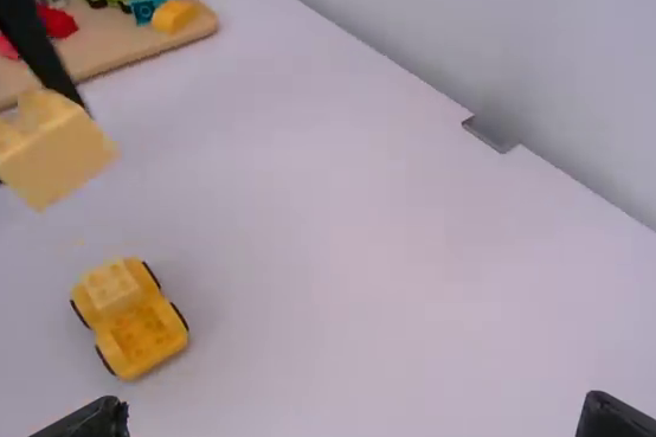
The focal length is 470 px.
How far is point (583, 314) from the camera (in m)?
0.390
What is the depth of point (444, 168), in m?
0.486
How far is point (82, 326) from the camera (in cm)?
36.0
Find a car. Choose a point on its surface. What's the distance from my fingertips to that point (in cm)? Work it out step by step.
Where the fingertips would meet: at (354, 420), depth ≈ 9.5 cm
Car: at (132, 319), depth ≈ 34.2 cm
Ahead = object depth - fingertip depth = 34.2 - 9.5 = 24.7 cm
Right of the fingertips ≈ -16.3 cm
Down from the fingertips ≈ 1.6 cm
Distance = sqrt(ahead^2 + right^2 + down^2) = sqrt(24.7^2 + (-16.3)^2 + 1.6^2) = 29.6 cm
